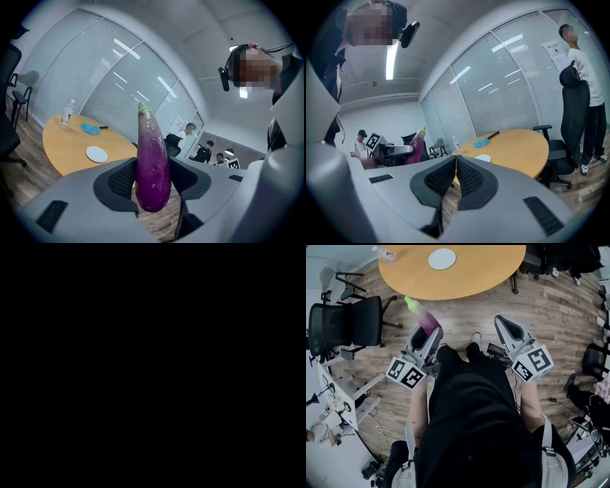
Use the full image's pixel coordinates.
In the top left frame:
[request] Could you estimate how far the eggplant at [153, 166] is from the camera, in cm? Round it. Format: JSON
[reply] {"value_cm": 8}
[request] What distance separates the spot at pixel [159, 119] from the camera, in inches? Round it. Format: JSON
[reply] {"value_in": 59}
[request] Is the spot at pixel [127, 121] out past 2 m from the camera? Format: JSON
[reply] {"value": false}
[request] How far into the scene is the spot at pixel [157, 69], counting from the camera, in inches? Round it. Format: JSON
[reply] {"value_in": 49}
